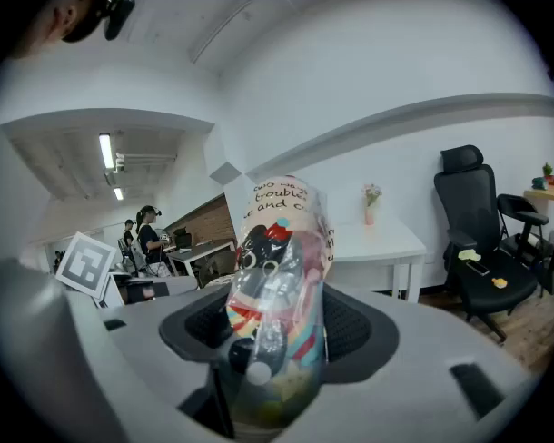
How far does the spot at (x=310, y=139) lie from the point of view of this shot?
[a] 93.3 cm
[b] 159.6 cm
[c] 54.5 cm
[a]
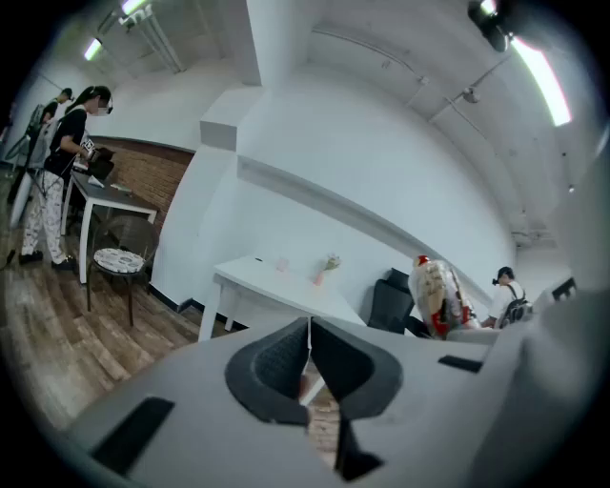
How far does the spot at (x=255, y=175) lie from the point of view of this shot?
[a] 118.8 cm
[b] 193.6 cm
[a]
